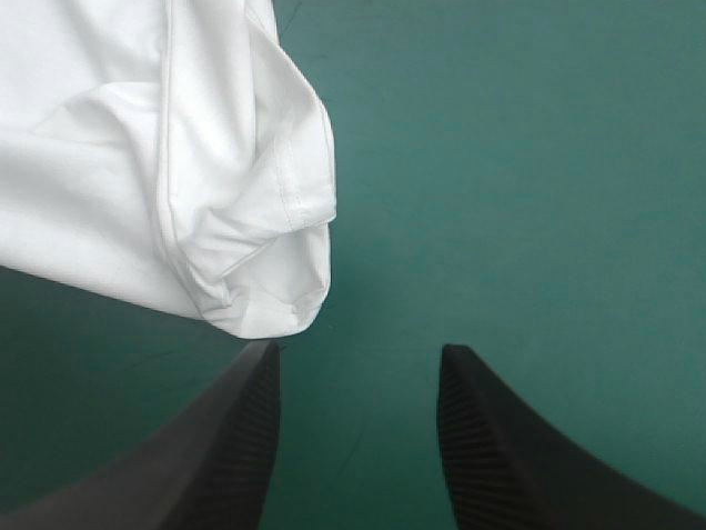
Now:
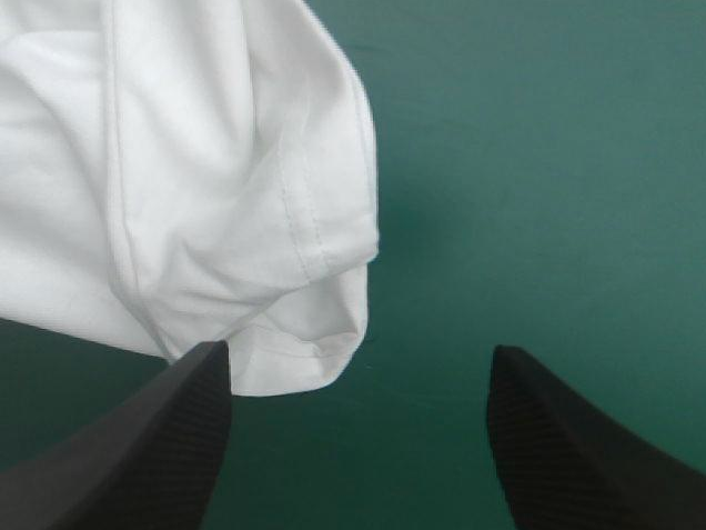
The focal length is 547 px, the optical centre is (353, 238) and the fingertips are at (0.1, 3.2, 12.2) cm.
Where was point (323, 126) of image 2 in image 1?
[302, 128]
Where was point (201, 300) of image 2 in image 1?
[220, 241]
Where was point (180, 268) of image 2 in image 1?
[206, 221]
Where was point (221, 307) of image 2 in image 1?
[233, 245]
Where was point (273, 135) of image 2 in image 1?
[269, 139]
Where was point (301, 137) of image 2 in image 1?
[288, 136]
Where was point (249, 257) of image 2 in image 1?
[253, 209]
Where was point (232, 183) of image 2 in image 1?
[240, 179]
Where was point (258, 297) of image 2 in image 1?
[258, 237]
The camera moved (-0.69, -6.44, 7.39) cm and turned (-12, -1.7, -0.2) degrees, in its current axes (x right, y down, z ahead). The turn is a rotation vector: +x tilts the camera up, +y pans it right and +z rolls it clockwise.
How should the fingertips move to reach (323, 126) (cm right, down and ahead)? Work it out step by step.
In image 1: (302, 128)
Lens distortion: small
Without the rotation = (302, 128) rotated by (12, 1.7, 0.2) degrees = (316, 2)
Parallax in y = 2 - 126 = -124 px
Pixels from centre = 2 - 238 = -236 px
Depth = (focal length × move down - pixels from centre × move ahead) / parallax = (547 × (-6.44) - (-236) × 7.39) / (-124) = (-3522.68 - (-1744.04)) / (-124) = -1778.64 / (-124) = 14.3 cm
Right of the camera = (x - centre x) × depth / focal length = (323 - 353) × 14.3 / 547 = -0.8 cm
Down from the camera = (y - centre y) × depth / focal length = (126 - 238) × 14.3 / 547 = -2.9 cm
Offset = (right, down, depth) - fingertips = (-0.8, -2.9, 14.3) - (0.1, 3.2, 12.2) = (-0.9, -6.1, 2.1) cm
If I closed now, would that point be between the fingertips? no
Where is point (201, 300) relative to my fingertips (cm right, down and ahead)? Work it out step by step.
In image 1: (220, 241)
Lens distortion: small
Without the rotation = (220, 241) rotated by (12, 1.7, 0.2) degrees = (235, 125)
Parallax in y = 125 - 300 = -175 px
Pixels from centre = 125 - 238 = -113 px
Depth = (focal length × move down - pixels from centre × move ahead) / parallax = (547 × (-6.44) - (-113) × 7.39) / (-175) = (-3522.68 - (-835.07)) / (-175) = -2687.61 / (-175) = 15.4 cm
Right of the camera = (x - centre x) × depth / focal length = (201 - 353) × 15.4 / 547 = -4.3 cm
Down from the camera = (y - centre y) × depth / focal length = (300 - 238) × 15.4 / 547 = 1.7 cm
Offset = (right, down, depth) - fingertips = (-4.3, 1.7, 15.4) - (0.1, 3.2, 12.2) = (-4.4, -1.5, 3.2) cm
If I closed now, would that point be between the fingertips? no
